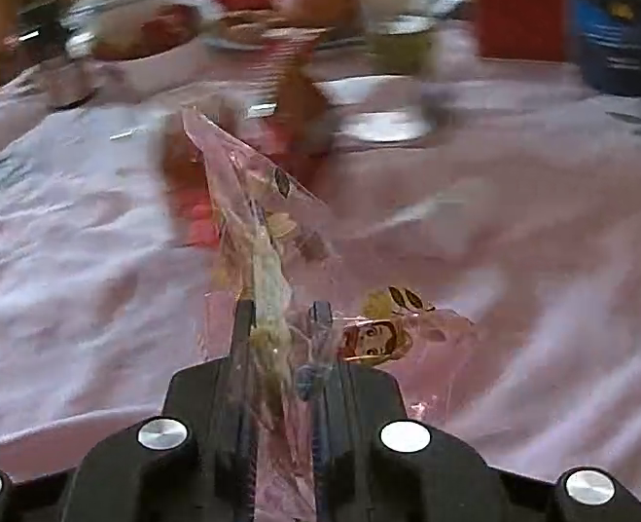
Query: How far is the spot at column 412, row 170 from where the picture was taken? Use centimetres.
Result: 39.6 centimetres.
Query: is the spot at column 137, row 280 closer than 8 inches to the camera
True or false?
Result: False.
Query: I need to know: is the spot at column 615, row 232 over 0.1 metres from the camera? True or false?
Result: True.
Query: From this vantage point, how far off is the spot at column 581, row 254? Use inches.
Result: 12.1 inches.
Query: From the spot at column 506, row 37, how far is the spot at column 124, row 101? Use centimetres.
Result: 38.2 centimetres.
